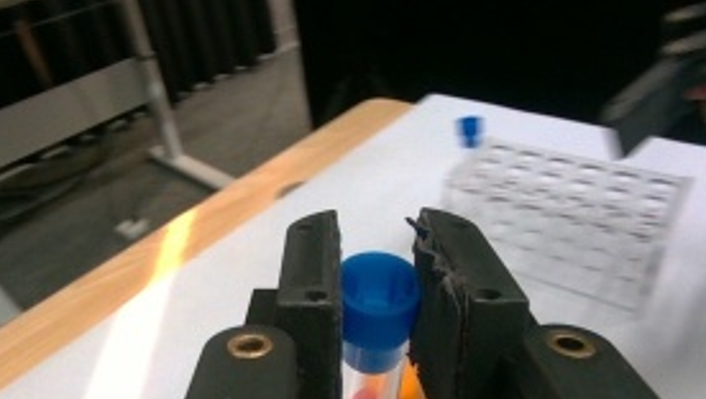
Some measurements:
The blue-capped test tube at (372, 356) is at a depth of 3.8in.
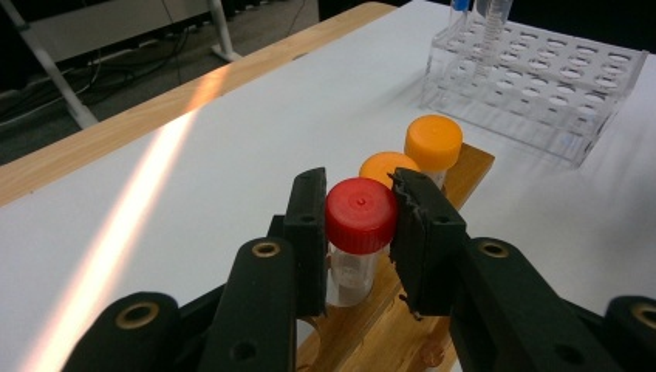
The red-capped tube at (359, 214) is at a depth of 3.4in.
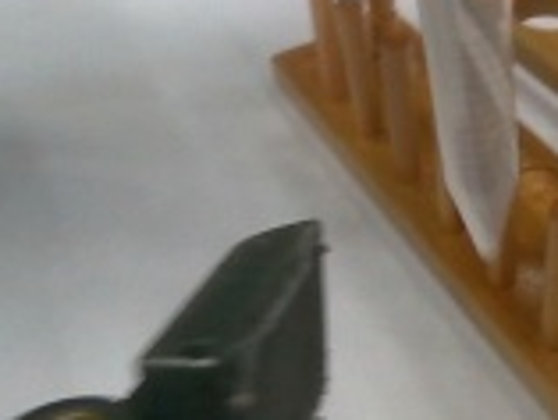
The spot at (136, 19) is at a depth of 17.1in.
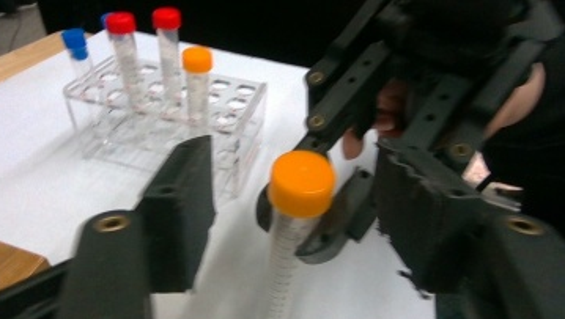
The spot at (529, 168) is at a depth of 9.6in.
